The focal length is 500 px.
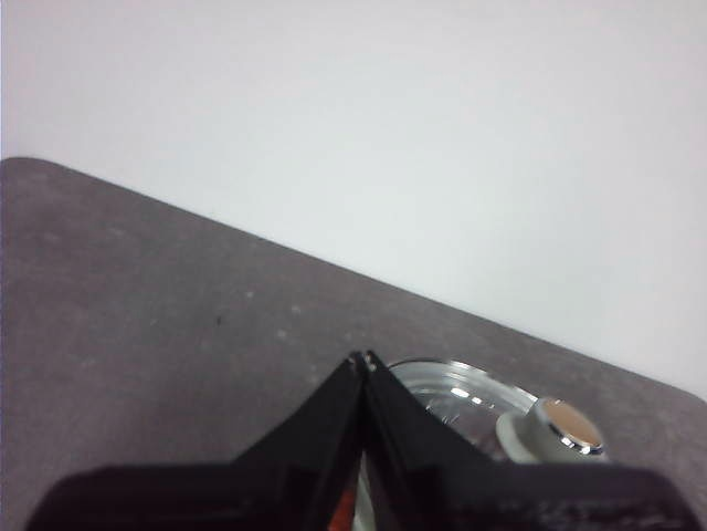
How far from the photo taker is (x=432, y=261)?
36.22 inches

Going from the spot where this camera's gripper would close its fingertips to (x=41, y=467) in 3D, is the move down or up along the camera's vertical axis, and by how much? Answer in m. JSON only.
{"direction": "down", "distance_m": 0.111}

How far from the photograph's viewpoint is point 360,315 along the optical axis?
2.493ft

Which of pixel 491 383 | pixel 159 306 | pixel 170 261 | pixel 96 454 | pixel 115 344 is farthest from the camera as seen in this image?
pixel 170 261

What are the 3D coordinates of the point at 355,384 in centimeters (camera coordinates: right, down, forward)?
(-0.1, 2.6, 10.8)

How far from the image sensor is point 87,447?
37.4 cm

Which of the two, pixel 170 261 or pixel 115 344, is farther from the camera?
pixel 170 261

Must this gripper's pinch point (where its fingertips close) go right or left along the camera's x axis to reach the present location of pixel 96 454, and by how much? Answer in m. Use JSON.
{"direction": "left", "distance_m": 0.196}

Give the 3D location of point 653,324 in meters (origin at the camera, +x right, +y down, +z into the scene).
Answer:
(0.607, 0.122, 1.050)

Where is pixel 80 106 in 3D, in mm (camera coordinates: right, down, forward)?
(-405, -229, 725)

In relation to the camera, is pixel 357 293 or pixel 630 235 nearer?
pixel 357 293

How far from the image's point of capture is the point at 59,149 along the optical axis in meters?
0.75

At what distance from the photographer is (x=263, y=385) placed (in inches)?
20.54

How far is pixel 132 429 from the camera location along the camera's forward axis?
1.327 ft

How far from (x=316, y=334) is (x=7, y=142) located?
540mm

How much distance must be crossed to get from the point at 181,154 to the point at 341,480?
2.502ft

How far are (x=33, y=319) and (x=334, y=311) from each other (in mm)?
375

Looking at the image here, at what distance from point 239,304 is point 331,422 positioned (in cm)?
56.7

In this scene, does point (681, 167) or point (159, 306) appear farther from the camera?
point (681, 167)

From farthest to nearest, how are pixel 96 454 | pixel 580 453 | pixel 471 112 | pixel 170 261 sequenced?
1. pixel 471 112
2. pixel 170 261
3. pixel 96 454
4. pixel 580 453

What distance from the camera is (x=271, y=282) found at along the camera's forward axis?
0.73m

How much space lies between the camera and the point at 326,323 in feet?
2.27

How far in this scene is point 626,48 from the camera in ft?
2.50

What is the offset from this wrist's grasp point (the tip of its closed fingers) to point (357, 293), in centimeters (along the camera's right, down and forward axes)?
(-0.7, 1.8, 69.1)

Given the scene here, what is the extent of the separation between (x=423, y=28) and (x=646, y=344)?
808mm

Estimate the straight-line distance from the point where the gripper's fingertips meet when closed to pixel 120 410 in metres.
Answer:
0.36

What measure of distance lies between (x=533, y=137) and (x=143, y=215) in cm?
61.9
